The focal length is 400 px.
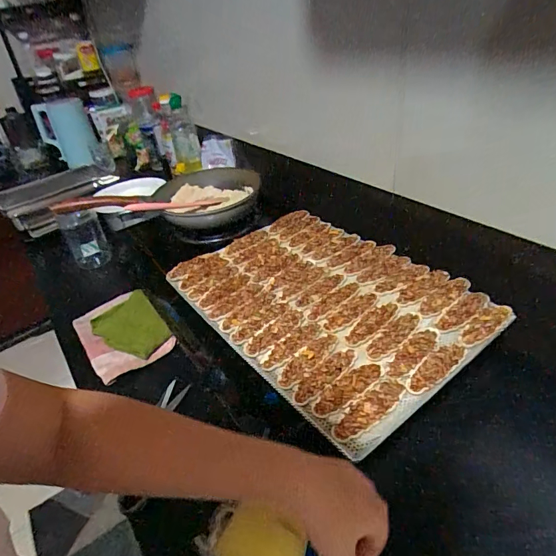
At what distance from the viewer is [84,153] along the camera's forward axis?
1.753 m

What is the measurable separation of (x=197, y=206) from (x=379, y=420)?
0.639 m

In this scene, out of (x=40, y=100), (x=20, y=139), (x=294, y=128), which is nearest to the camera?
(x=294, y=128)

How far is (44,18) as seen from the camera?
73.09 inches

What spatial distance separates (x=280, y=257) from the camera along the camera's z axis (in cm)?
72.0

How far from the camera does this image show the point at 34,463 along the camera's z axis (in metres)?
0.336

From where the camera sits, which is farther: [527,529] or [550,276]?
[550,276]

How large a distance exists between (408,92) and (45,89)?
6.472 feet

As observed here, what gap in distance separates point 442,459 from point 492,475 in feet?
0.196

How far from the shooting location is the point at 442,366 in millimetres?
477

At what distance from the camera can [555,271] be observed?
0.541 metres

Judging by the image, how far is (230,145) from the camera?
1.188 m

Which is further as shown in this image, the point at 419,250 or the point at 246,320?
the point at 419,250

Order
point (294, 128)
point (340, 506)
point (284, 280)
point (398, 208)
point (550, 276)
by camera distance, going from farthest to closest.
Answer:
point (294, 128) → point (398, 208) → point (284, 280) → point (550, 276) → point (340, 506)

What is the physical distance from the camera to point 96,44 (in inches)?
72.34

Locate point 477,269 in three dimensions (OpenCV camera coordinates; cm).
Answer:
(30.2, -1.3, 60.9)

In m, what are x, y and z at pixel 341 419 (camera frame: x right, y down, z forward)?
(0.071, 0.158, 0.451)

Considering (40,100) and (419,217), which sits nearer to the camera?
(419,217)

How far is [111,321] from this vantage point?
2.742 feet

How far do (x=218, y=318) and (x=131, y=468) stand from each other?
28.7 centimetres

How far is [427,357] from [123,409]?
1.140 ft

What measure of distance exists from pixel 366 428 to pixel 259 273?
334 mm

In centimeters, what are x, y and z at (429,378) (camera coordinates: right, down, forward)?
(17.6, 11.6, 46.8)
